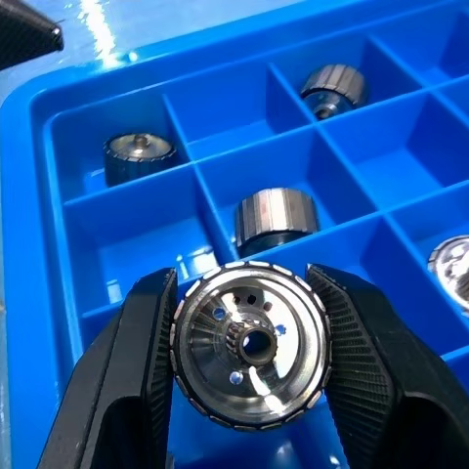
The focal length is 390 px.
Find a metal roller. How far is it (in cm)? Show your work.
Pixel: (274, 217)
Edges: (236, 229), (312, 203)
Size in the image = √((312 - 236)² + (229 - 203)²) = 80 px
Physical size ≈ 3.4 cm
Depth = focal length × physical size / size in the image = 390 × 3.4 / 80 = 16.6 cm
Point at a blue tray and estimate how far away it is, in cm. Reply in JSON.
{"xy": [404, 173], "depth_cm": 18.9}
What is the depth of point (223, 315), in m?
0.085
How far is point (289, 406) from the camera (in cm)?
7.8
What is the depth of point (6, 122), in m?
0.159
